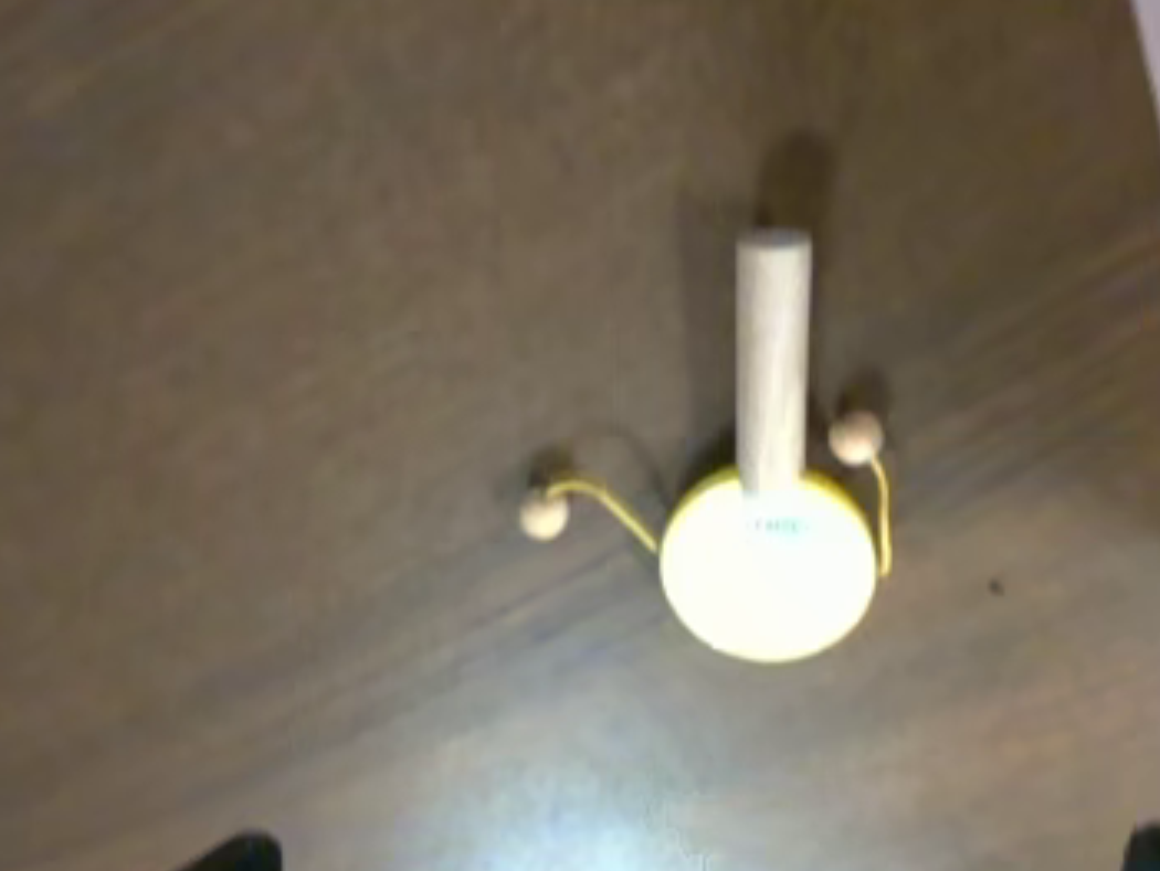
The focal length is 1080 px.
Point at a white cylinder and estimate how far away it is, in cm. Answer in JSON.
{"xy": [773, 250], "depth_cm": 21.3}
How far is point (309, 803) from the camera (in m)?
0.308
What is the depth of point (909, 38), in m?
0.212
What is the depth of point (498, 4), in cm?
21.7
